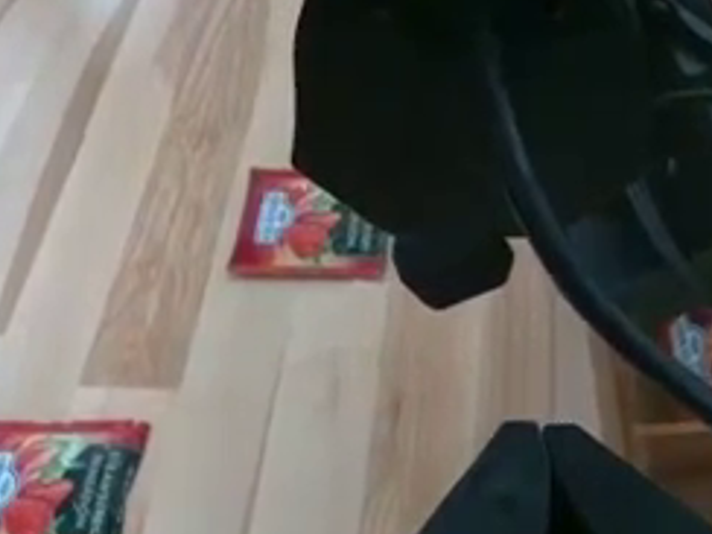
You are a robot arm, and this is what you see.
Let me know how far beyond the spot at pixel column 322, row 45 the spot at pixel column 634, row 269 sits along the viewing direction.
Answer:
Around 0.066 meters deeper.
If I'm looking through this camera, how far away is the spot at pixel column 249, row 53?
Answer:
That's 0.557 meters.
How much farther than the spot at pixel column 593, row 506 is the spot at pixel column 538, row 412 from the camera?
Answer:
0.311 meters.
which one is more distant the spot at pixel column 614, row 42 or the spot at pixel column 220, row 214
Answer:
That would be the spot at pixel column 220, row 214.
